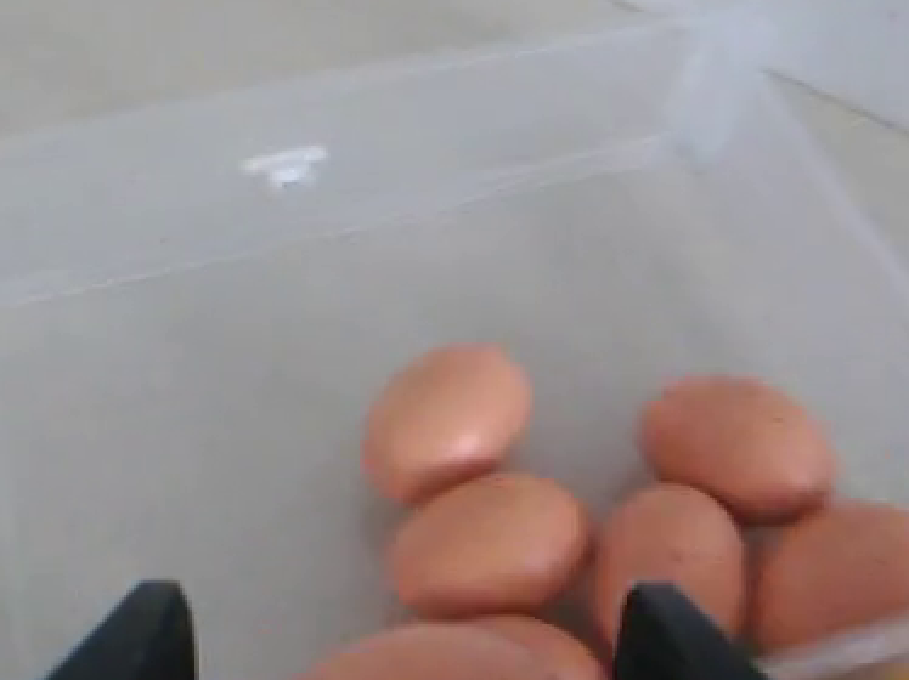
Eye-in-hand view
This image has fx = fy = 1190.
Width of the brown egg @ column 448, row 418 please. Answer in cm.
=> approximately 5.4 centimeters
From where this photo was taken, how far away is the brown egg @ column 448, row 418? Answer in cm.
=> approximately 35.1 centimeters
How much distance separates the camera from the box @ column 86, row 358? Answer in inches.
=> approximately 16.1 inches
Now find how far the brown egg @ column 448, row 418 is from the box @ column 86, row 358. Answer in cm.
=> approximately 13.6 centimeters
